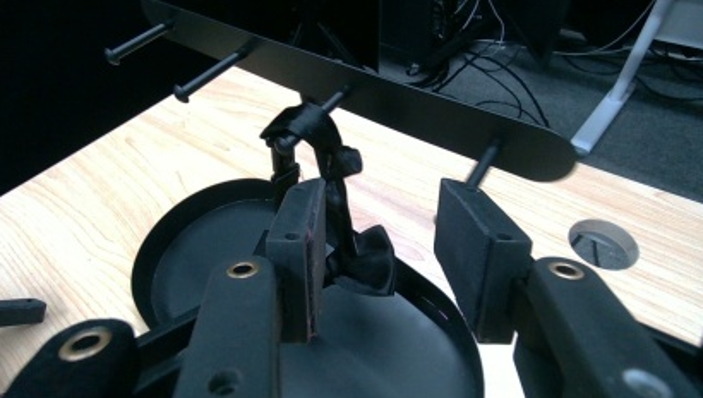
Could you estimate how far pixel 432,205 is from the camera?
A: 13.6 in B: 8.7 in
A
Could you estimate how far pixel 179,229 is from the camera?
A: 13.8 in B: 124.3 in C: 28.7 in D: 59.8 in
A
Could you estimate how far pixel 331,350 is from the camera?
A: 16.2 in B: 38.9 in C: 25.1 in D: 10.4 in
D
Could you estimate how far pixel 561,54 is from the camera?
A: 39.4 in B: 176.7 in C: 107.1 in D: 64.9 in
D
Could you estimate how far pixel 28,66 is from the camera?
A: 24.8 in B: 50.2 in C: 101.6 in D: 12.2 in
A
